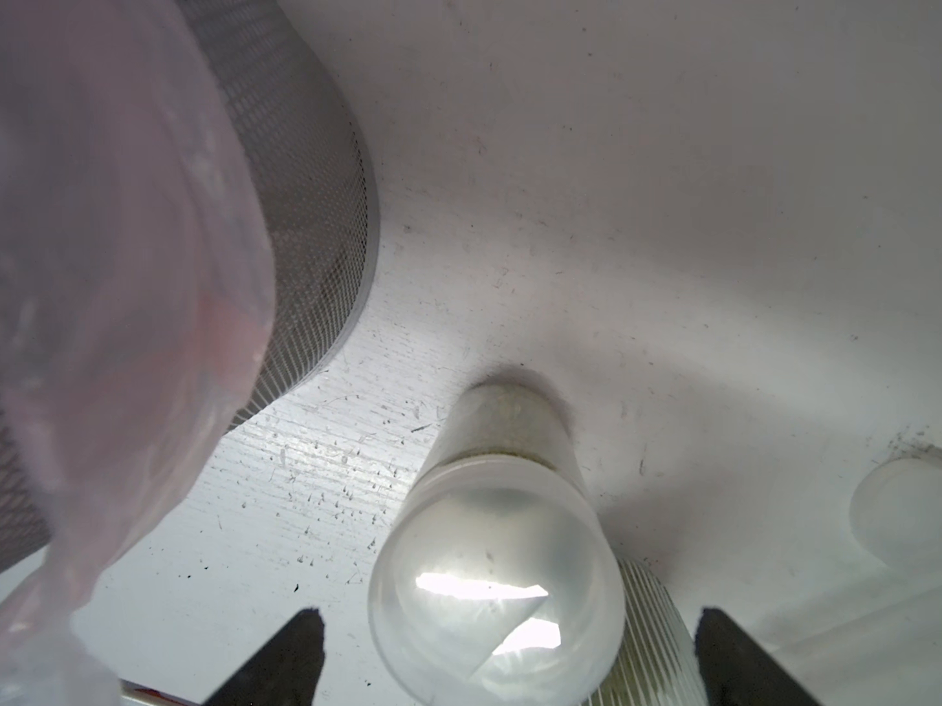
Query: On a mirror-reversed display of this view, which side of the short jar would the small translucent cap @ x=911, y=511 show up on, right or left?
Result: left
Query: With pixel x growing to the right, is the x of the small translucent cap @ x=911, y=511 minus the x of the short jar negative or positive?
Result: positive
